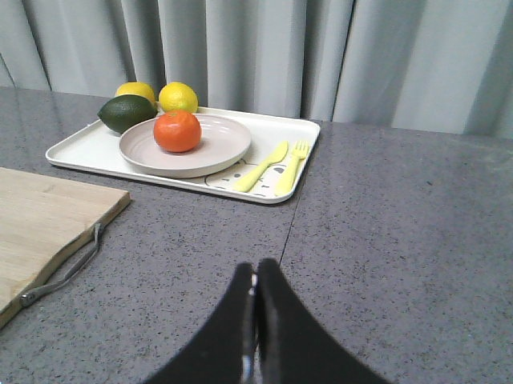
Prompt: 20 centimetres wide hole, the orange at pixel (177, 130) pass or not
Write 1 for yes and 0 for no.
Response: 1

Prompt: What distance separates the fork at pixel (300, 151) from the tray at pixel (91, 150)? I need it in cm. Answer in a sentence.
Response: distance from the fork at pixel (300, 151) to the tray at pixel (91, 150) is roughly 32.6 centimetres

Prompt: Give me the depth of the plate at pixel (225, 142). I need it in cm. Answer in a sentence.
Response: Seen from the camera, the plate at pixel (225, 142) lies at a depth of 65.2 centimetres.

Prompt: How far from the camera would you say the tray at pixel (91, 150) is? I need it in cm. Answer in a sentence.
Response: The distance from the camera to the tray at pixel (91, 150) is 62.2 centimetres.

